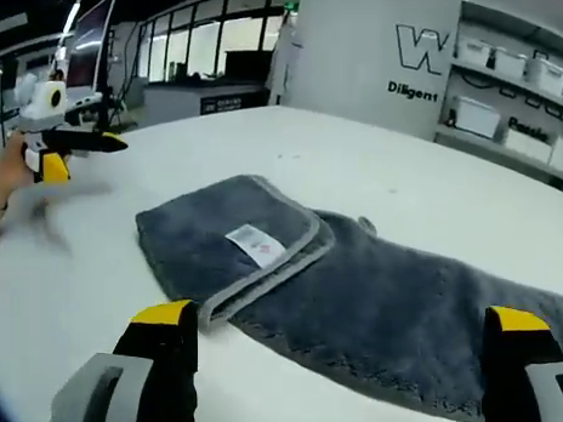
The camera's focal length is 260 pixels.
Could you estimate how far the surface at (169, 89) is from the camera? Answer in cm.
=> 220.4cm
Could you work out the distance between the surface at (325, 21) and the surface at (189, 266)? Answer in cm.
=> 282.2cm
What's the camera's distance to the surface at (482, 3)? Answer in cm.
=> 95.2cm
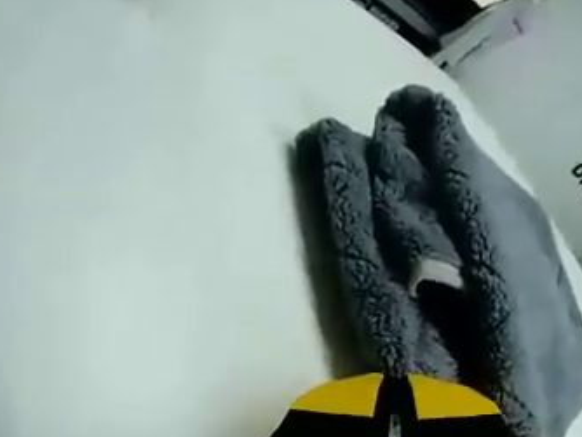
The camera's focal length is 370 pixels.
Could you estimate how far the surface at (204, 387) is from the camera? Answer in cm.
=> 9.6cm
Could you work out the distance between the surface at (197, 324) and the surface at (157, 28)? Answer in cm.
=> 16.1cm
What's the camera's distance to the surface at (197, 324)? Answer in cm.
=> 10.8cm
